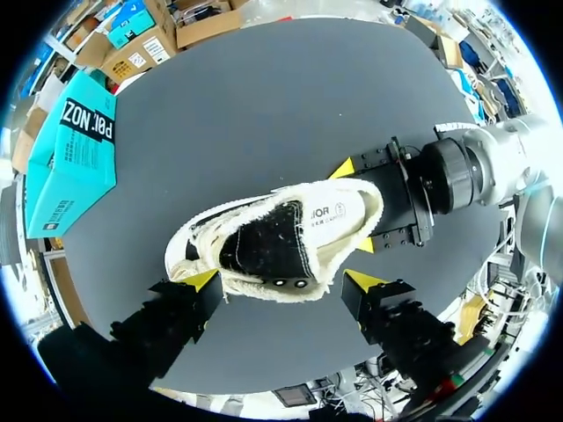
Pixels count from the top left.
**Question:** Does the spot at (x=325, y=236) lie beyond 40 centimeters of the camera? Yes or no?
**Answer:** No.

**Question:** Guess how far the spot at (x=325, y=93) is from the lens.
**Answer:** 23.9 centimeters.

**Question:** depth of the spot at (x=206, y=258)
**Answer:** 14.5 centimeters.

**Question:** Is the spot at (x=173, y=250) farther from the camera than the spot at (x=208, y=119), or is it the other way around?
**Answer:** The spot at (x=208, y=119).

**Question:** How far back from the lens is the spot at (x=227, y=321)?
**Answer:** 22.5 centimeters.

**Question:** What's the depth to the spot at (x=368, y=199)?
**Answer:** 20.2 centimeters.

